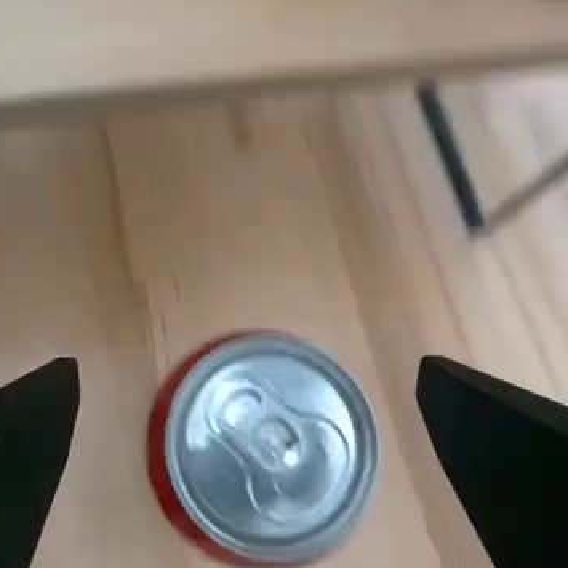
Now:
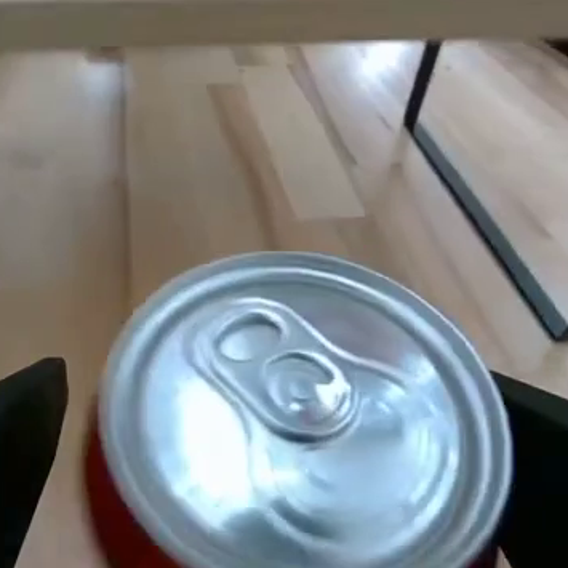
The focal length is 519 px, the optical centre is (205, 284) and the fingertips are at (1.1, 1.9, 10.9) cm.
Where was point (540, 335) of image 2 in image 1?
[461, 230]
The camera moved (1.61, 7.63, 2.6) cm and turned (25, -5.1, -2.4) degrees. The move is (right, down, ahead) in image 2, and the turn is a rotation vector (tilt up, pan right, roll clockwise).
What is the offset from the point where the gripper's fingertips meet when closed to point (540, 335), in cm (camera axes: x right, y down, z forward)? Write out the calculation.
In image 1: (461, 230)
Lens distortion: small
With the camera's turn undone = (461, 230) rotated by (-25, 5.1, 2.4) degrees = (536, 480)
Shift in y = 480 - 335 = 145 px
Pixels from centre = 480 - 284 = 196 px
Depth = (focal length * move down - pixels from centre * move ahead) / shift = (519 * 7.63 - 196 * 2.6) / 145 = (3959.97 - 509.6) / 145 = 3450.37 / 145 = 23.8 cm
Right of the camera = (x - centre x) * depth / focal length = (540 - 205) * 23.8 / 519 = 15.4 cm
Down from the camera = (y - centre y) * depth / focal length = (335 - 284) * 23.8 / 519 = 2.3 cm
Offset = (right, down, depth) - fingertips = (15.4, 2.3, 23.8) - (1.1, 1.9, 10.9) = (14.3, 0.4, 12.9) cm
Between the fingers? no
